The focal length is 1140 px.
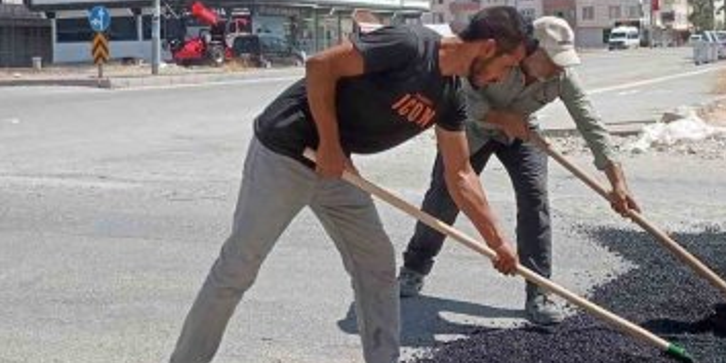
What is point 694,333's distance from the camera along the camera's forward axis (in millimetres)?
4975

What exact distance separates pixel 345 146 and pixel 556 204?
564 cm

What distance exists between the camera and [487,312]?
5.68m

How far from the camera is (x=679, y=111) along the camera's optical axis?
1688cm

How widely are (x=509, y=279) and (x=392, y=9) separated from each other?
6537cm

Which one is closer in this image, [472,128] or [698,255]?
[472,128]

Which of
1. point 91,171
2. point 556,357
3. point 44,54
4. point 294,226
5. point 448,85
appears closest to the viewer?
point 448,85

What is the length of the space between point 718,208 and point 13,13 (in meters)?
64.6

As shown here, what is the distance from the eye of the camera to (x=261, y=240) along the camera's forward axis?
401 centimetres

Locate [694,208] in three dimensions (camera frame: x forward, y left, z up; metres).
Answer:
(9.06, -2.65, -0.22)

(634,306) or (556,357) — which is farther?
(634,306)

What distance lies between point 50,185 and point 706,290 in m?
7.06

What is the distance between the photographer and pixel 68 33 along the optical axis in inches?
2522

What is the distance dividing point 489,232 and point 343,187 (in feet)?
1.77

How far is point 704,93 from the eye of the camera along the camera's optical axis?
980 inches

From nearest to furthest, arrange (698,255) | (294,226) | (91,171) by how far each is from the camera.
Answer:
(698,255)
(294,226)
(91,171)

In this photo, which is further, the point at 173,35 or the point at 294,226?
the point at 173,35

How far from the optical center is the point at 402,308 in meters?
5.76

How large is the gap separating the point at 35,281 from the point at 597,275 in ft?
10.5

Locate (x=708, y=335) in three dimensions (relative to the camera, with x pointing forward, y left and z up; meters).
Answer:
(4.93, -1.50, -0.67)

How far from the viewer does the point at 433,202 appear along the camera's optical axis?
19.1 ft

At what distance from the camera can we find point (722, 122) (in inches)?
677

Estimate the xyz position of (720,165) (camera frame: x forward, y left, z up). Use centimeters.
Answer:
(1197, -380, 17)
